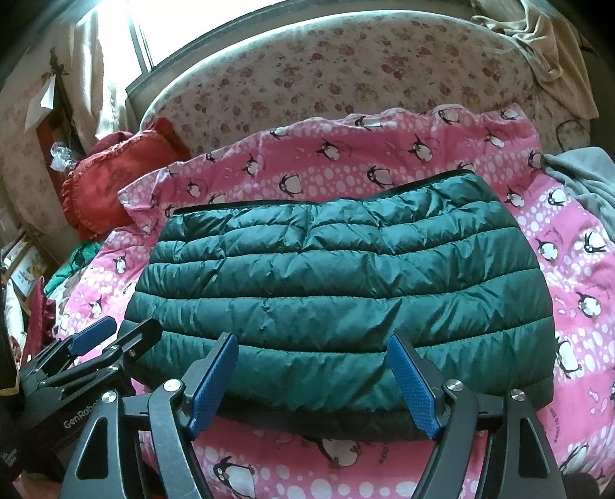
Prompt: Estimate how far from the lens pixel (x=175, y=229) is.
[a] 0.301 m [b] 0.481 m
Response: a

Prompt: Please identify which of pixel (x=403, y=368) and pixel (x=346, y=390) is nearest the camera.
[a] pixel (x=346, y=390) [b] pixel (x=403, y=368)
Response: b

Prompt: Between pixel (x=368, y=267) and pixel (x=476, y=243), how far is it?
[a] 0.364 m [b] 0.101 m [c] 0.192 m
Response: b

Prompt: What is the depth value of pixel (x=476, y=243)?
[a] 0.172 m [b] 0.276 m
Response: a

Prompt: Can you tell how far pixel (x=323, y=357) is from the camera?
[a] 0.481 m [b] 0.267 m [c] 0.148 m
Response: c

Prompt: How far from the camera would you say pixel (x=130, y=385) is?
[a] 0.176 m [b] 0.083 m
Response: b

